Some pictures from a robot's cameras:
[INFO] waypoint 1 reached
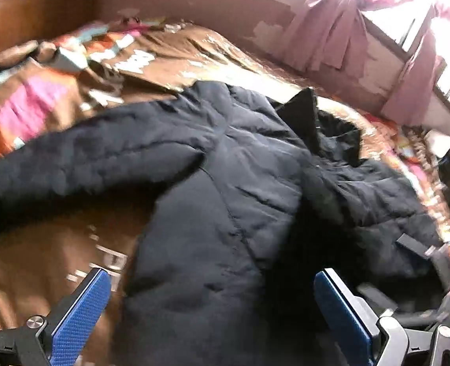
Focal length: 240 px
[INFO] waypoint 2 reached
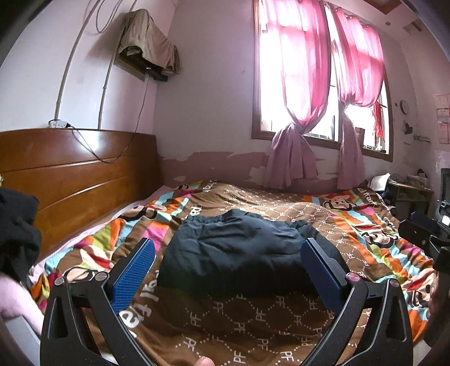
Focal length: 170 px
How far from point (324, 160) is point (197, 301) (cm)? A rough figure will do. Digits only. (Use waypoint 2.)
156
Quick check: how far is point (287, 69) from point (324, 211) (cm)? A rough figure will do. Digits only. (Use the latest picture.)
124
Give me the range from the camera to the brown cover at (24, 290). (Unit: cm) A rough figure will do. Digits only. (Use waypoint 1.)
13
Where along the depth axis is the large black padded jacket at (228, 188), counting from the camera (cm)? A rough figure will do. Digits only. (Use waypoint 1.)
23
